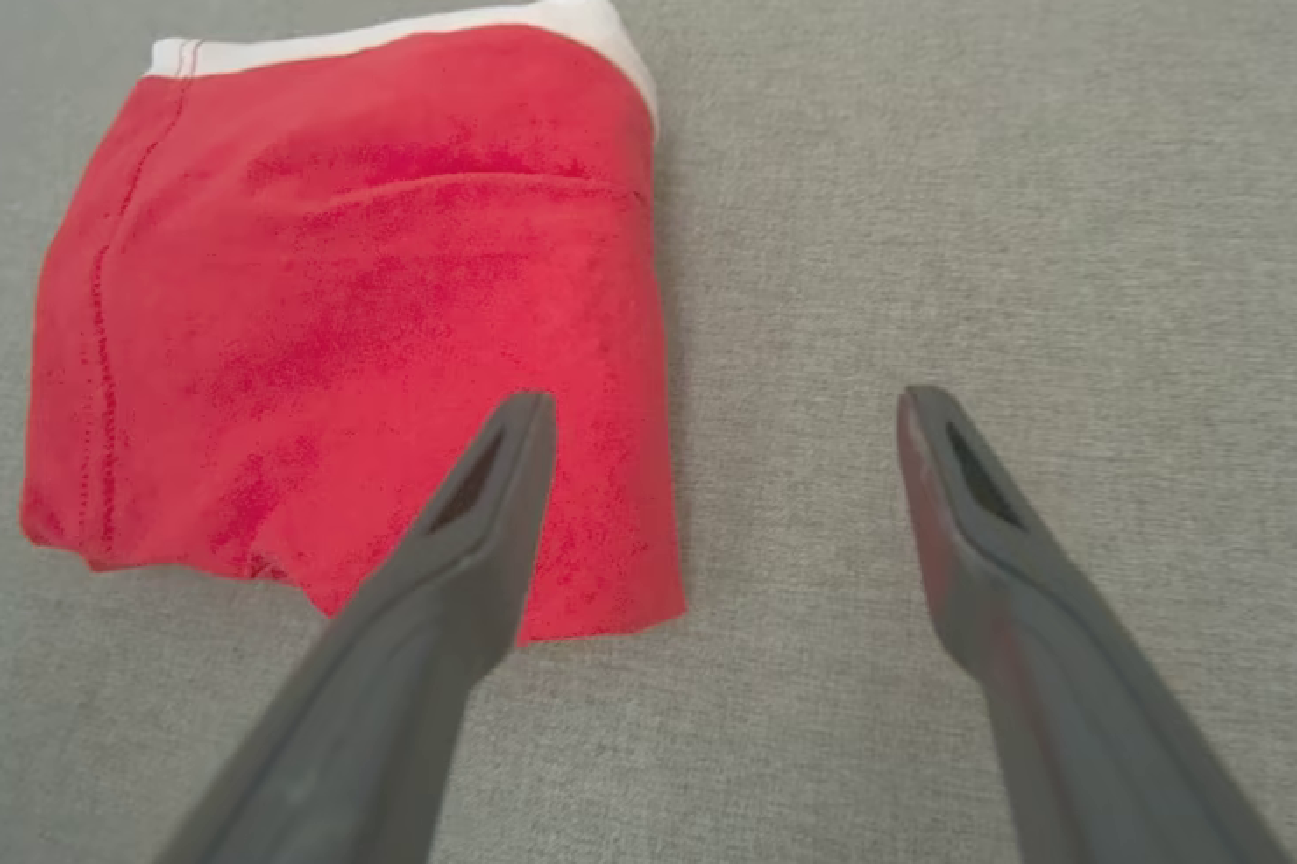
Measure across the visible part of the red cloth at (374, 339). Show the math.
Physical size ≈ 15.7 cm
Opposite edges: (34, 356), (661, 325)
Apparent size = √((661 − 34)² + (356 − 325)²) = 628 px
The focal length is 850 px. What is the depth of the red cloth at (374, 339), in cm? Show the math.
Depth = focal length × physical size / apparent size = 850 × 15.7 / 628 = 21.2 cm
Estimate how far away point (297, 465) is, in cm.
19.7
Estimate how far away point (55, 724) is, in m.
0.222
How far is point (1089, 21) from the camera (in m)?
0.263
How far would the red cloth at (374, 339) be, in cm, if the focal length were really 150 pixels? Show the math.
Depth = focal length × physical size / apparent size = 150 × 15.7 / 628 = 3.8 cm
